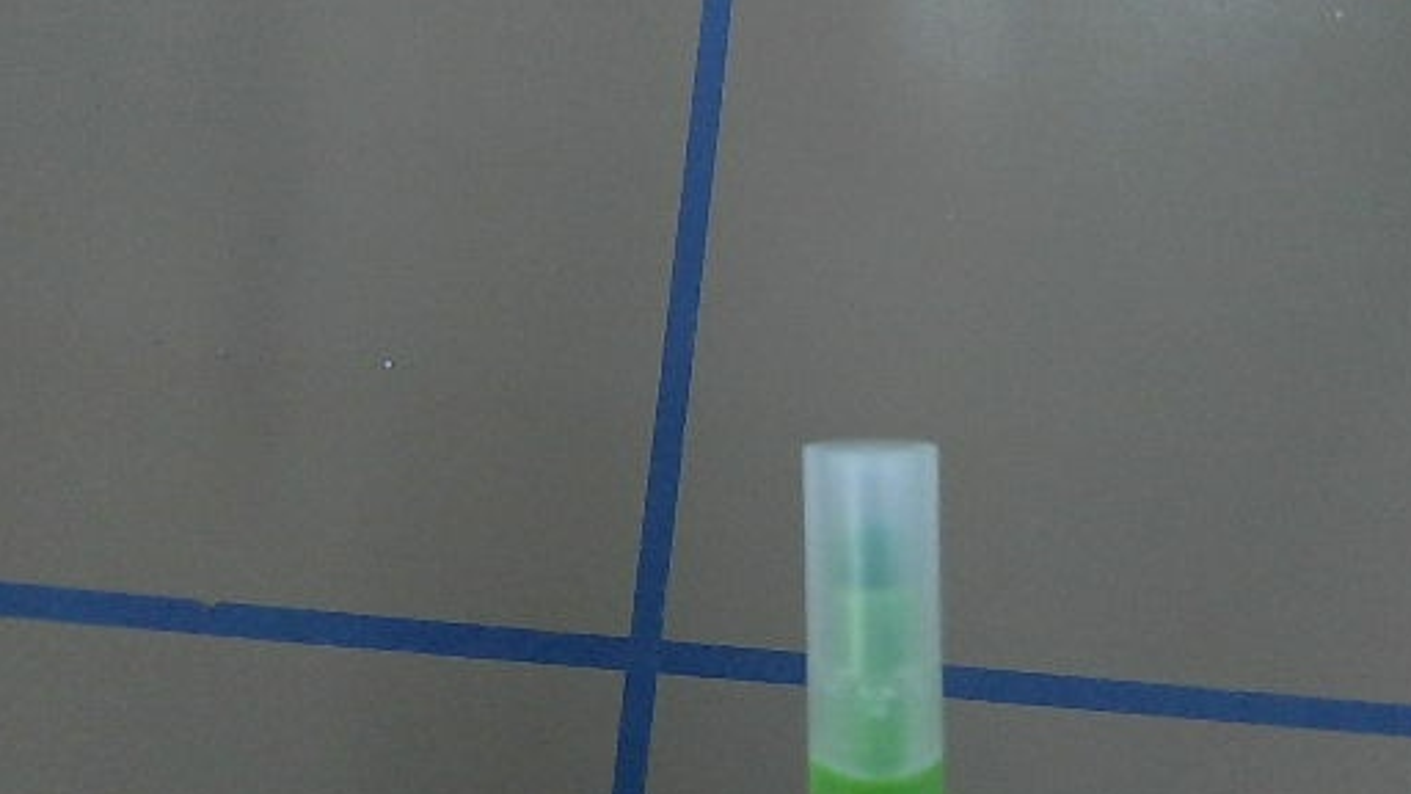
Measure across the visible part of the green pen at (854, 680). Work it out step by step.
Real span ~ 1.6 cm
Endpoints: (807, 682), (939, 679)
Apparent span = sqrt((939 - 807)**2 + (682 - 679)**2) = 132 px
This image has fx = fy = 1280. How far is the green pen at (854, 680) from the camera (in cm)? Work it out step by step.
Depth = focal length * real span / apparent span = 1280 * 1.6 / 132 = 15.5 cm
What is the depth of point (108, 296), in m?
0.408
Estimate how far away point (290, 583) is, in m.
0.396
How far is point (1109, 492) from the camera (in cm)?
42.7
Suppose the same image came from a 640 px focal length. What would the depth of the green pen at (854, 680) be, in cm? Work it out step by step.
Depth = focal length * real span / apparent span = 640 * 1.6 / 132 = 7.8 cm
